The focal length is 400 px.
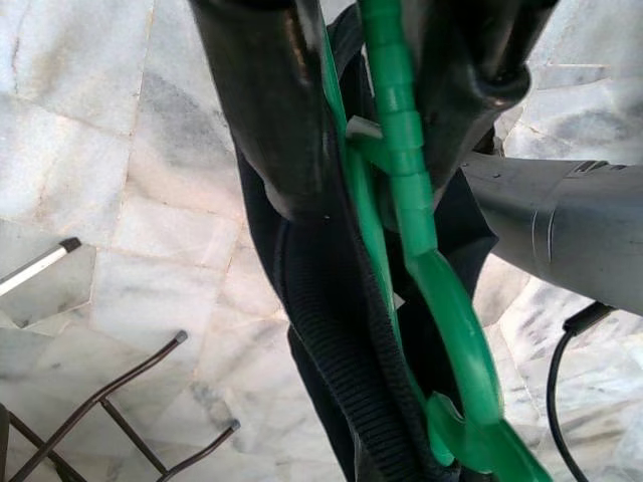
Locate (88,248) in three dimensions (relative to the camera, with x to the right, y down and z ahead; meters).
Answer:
(-0.502, -0.002, 0.862)

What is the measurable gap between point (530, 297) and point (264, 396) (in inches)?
30.65

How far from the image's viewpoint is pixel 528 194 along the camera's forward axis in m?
0.260

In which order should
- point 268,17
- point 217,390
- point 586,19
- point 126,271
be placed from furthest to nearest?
point 217,390
point 126,271
point 586,19
point 268,17

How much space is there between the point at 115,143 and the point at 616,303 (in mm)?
799

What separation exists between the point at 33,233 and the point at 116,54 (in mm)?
425

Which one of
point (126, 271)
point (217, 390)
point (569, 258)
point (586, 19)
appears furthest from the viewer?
point (217, 390)

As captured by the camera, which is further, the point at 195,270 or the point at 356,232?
the point at 195,270

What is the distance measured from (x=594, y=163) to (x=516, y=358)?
1017mm

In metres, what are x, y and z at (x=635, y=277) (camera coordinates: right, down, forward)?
(0.164, 0.015, 0.204)

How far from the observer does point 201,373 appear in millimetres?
1088

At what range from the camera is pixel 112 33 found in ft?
2.157

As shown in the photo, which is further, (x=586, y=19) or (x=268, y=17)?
(x=586, y=19)

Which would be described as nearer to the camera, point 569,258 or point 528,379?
point 569,258

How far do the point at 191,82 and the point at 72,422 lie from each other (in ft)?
2.464

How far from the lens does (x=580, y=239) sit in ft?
0.740

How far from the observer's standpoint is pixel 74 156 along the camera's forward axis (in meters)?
0.757

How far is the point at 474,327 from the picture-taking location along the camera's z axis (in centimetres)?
6.8

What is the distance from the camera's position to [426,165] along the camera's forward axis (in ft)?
0.241

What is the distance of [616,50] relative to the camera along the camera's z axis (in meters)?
0.726

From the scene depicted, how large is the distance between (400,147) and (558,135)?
0.889 m

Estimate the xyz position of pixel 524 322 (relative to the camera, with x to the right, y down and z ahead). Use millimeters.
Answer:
(541, 194, 1045)

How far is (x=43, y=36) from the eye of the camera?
0.653m
